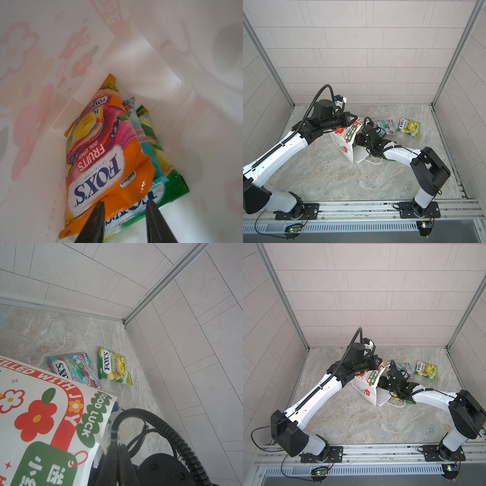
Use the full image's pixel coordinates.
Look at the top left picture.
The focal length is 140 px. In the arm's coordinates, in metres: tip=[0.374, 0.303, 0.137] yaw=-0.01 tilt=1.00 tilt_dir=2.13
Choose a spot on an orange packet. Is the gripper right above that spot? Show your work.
Orange packet: pixel (99, 160)
Where the gripper would land: (167, 198)
Offset right in the picture ~ -0.067 m
Offset up in the picture ~ 0.040 m
Picture right, in the arm's axes = (cos(yaw), sin(yaw)) = (cos(-0.01), sin(-0.01)) = (1.000, -0.010)
Picture up, in the arm's axes = (-sin(yaw), cos(yaw)) = (0.010, 1.000)
Move = offset right * picture right + offset up * picture up = -0.067 * (1.000, -0.010) + 0.040 * (0.010, 1.000) = (-0.067, 0.041) m
New position = tip + move = (0.374, 0.303) + (-0.067, 0.041) = (0.307, 0.344) m
Distance to move = sqrt((-0.067)**2 + 0.041**2) = 0.079 m
Lined up (within 0.02 m)? 0.079 >= 0.02, so no
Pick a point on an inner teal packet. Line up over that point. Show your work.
Inner teal packet: pixel (149, 153)
Where the gripper would land: (167, 198)
Offset right in the picture ~ -0.007 m
Offset up in the picture ~ 0.044 m
Picture right, in the arm's axes = (cos(yaw), sin(yaw)) = (cos(-0.01), sin(-0.01)) = (1.000, -0.010)
Picture up, in the arm's axes = (-sin(yaw), cos(yaw)) = (0.010, 1.000)
Move = offset right * picture right + offset up * picture up = -0.007 * (1.000, -0.010) + 0.044 * (0.010, 1.000) = (-0.007, 0.044) m
New position = tip + move = (0.374, 0.303) + (-0.007, 0.044) = (0.367, 0.347) m
Distance to move = sqrt((-0.007)**2 + 0.044**2) = 0.045 m
Lined up to begin with (within 0.02 m)? 0.045 >= 0.02, so no
